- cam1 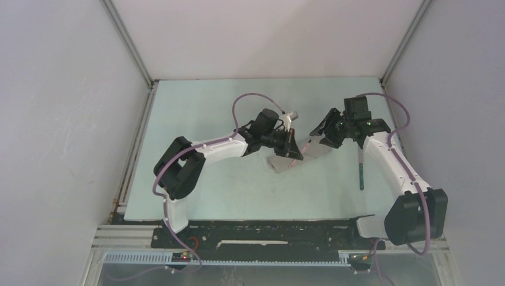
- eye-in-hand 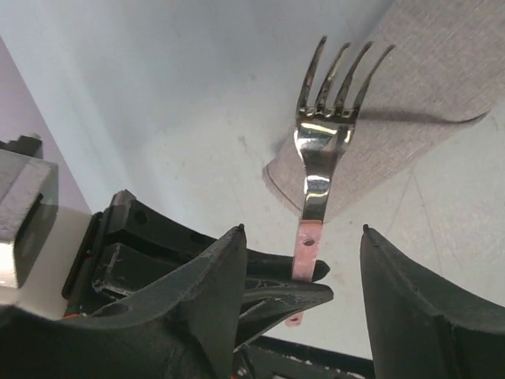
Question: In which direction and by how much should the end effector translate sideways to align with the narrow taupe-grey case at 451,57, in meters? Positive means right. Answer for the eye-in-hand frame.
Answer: 0.087

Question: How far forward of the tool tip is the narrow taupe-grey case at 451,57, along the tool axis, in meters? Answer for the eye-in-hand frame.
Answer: 0.121

